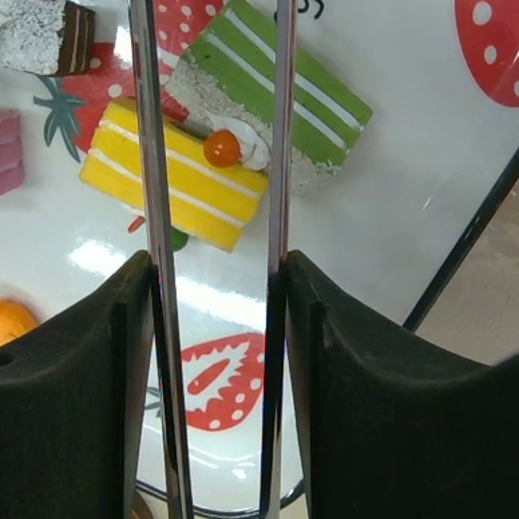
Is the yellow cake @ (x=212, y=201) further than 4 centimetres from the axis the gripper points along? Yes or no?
no
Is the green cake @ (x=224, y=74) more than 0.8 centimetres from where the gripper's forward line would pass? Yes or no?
yes
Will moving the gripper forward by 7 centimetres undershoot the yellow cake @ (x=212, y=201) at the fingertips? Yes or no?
no
